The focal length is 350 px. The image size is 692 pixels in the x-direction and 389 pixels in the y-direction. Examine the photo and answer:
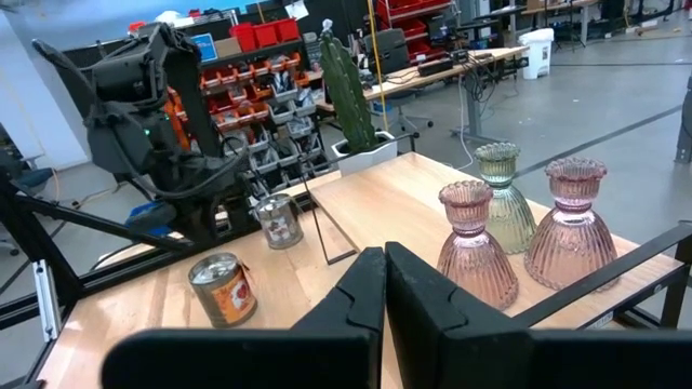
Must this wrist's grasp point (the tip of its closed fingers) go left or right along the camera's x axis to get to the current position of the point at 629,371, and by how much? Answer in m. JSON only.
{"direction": "right", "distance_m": 0.019}

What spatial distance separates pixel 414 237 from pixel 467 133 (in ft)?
10.12

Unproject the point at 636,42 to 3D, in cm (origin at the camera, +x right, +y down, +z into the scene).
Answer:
(389.4, -208.8, 473.6)

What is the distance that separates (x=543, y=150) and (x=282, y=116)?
1.96 m

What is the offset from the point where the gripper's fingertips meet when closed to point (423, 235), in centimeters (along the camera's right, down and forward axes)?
(7.1, 2.3, 27.6)

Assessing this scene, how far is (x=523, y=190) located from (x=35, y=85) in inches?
208.17

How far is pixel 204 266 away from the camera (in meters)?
0.54

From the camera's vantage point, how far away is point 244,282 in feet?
1.79

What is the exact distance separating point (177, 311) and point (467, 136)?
9.805 ft

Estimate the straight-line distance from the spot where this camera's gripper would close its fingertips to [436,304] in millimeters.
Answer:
43

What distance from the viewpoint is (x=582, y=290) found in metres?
0.23

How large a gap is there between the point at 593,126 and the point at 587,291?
10.734ft

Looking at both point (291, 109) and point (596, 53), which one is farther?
point (596, 53)

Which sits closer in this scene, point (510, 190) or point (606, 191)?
point (510, 190)

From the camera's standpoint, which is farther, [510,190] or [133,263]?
[133,263]

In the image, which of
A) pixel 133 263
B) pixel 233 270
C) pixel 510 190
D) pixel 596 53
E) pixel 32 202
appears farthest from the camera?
pixel 596 53

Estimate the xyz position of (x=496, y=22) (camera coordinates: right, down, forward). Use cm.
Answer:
(150.4, -177.3, 355.5)

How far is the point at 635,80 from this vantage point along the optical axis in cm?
359.7

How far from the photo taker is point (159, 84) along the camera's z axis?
439 millimetres

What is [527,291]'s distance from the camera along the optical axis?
0.28 m

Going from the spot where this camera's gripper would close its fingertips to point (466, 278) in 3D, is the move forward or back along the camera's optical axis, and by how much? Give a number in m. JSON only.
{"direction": "forward", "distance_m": 0.162}

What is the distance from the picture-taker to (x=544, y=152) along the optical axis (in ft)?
8.70

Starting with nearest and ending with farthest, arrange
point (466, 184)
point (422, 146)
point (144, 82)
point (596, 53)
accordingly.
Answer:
point (466, 184) → point (144, 82) → point (422, 146) → point (596, 53)

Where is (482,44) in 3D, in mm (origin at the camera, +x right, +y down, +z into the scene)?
(1300, -1473, 3400)

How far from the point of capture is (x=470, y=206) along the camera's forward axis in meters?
0.25

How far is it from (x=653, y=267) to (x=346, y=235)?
0.29 meters

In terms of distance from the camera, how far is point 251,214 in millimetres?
799
